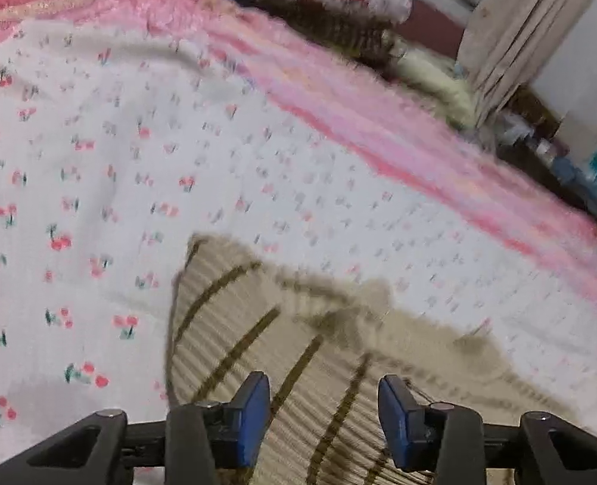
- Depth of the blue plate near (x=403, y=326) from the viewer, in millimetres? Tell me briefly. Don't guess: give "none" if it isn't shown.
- none
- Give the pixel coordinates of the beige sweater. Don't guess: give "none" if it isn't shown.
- (x=261, y=344)
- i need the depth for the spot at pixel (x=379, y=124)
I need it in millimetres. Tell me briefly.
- The camera is 738 millimeters from the spot at pixel (x=379, y=124).
